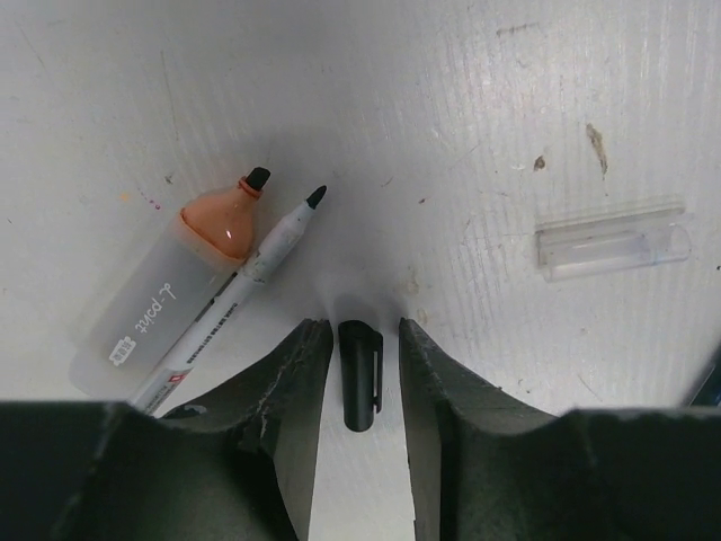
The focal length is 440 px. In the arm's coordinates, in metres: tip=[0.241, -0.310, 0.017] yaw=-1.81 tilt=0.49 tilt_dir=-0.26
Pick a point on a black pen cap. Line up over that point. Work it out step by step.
Black pen cap: pixel (362, 344)
Going straight down, the gripper lands at: (361, 328)
Error right in the image ≈ 0.001 m
Error up in the image ≈ -0.004 m
Image right, in the arm's axes = (cos(yaw), sin(yaw)) = (cos(-1.81), sin(-1.81)) = (-0.237, -0.972)
Image up, in the arm's axes = (-sin(yaw), cos(yaw)) = (0.972, -0.237)
Move = error right × image right + error up × image up = 0.001 × (-0.237, -0.972) + (-0.004) × (0.972, -0.237) = (-0.004, 0.000) m
Target = tip + move = (0.241, -0.310) + (-0.004, 0.000) = (0.237, -0.310) m
Length of the move = √((-0.004)² + 0.000²) = 0.004 m
Already lined up (within 0.02 m)? 0.004 < 0.02, so yes
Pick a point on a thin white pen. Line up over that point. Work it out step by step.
Thin white pen: pixel (178, 361)
Going straight down, the gripper lands at: (361, 328)
Error right in the image ≈ -0.062 m
Error up in the image ≈ -0.010 m
Image right, in the arm's axes = (cos(yaw), sin(yaw)) = (cos(-1.81), sin(-1.81)) = (-0.237, -0.972)
Image up, in the arm's axes = (-sin(yaw), cos(yaw)) = (0.972, -0.237)
Move = error right × image right + error up × image up = -0.062 × (-0.237, -0.972) + (-0.010) × (0.972, -0.237) = (0.005, 0.063) m
Target = tip + move = (0.241, -0.310) + (0.005, 0.063) = (0.246, -0.247) m
Length of the move = √(0.005² + 0.063²) = 0.063 m
Already lined up (within 0.02 m)? 0.063 ≥ 0.02, so no
